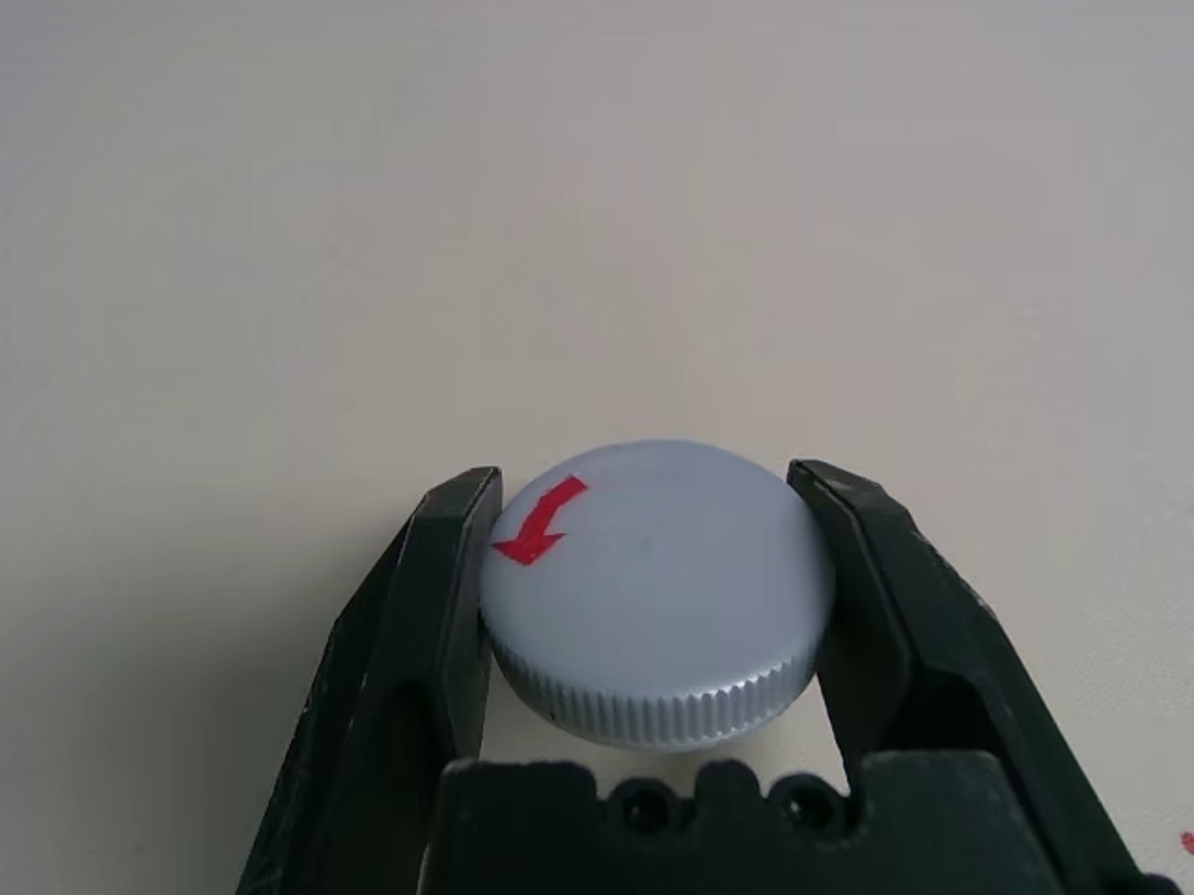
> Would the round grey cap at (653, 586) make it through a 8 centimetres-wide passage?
Yes
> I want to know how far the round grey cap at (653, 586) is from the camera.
The round grey cap at (653, 586) sits about 9.4 centimetres away.
